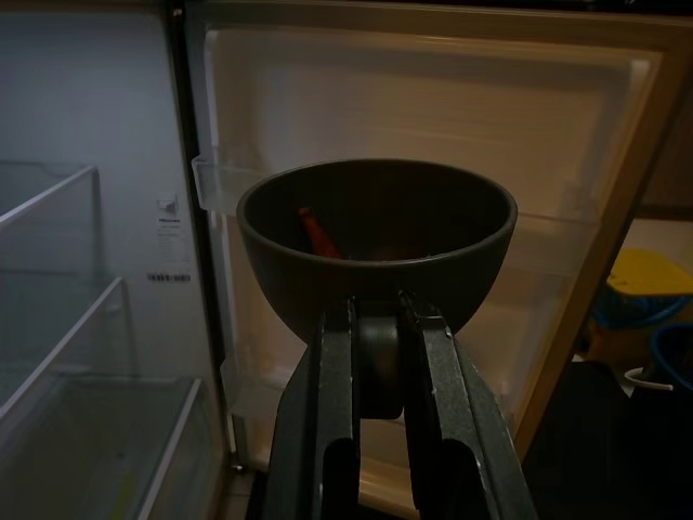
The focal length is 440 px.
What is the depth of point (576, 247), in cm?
45.6
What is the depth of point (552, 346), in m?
0.52
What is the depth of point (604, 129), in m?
0.42
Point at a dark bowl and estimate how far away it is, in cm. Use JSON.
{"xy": [422, 228], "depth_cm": 18.5}
